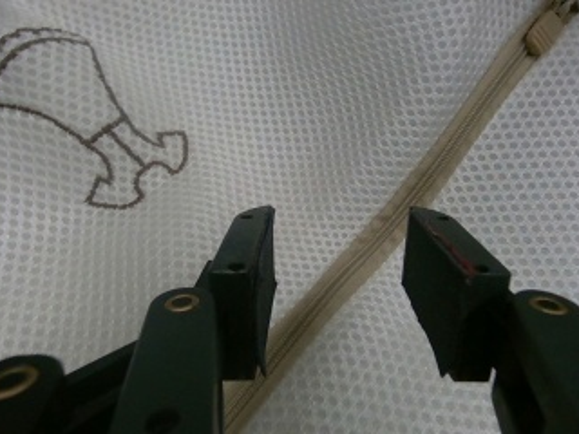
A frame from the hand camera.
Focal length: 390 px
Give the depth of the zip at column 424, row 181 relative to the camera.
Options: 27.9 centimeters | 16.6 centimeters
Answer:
16.6 centimeters
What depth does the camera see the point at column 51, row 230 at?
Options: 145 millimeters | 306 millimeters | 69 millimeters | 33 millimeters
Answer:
145 millimeters
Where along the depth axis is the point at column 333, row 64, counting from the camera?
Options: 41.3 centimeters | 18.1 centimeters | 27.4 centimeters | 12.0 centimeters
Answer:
18.1 centimeters
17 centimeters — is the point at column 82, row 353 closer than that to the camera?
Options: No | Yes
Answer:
Yes
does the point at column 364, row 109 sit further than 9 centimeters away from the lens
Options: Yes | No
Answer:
Yes
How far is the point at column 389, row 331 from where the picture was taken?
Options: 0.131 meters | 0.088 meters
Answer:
0.131 meters
